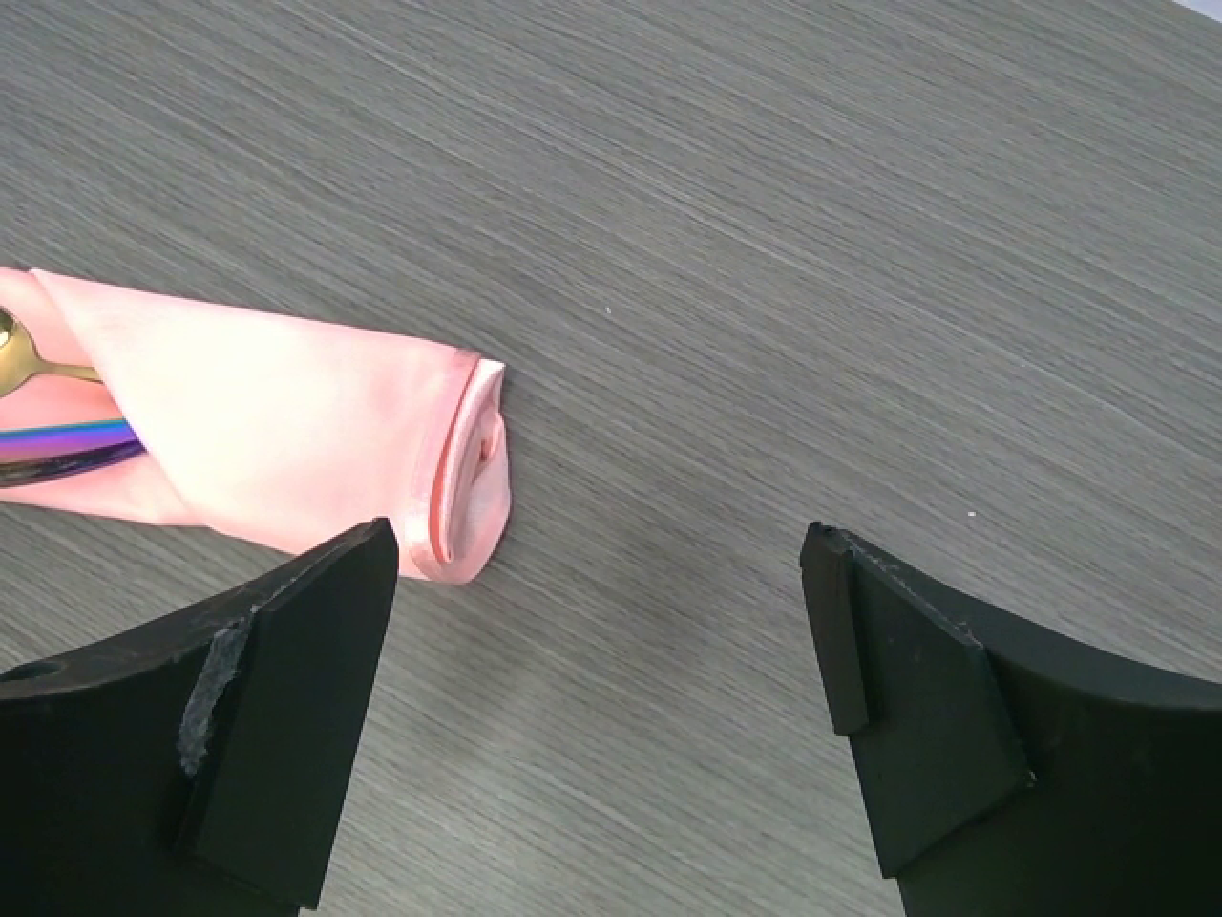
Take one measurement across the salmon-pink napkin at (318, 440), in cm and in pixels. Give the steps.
Actual size ≈ 17.5 cm
Edge pixels: (24, 387), (507, 474)
Size in the image = √((507 − 24)² + (474 − 387)²) = 491 px
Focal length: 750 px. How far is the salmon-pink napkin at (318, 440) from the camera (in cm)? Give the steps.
Depth = focal length × actual size ÷ size in the image = 750 × 17.5 ÷ 491 = 26.7 cm
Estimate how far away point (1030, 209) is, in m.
0.306
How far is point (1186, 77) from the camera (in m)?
0.326
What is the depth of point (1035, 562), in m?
0.267
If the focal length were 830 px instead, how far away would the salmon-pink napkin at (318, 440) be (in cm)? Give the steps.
Depth = focal length × actual size ÷ size in the image = 830 × 17.5 ÷ 491 = 29.6 cm
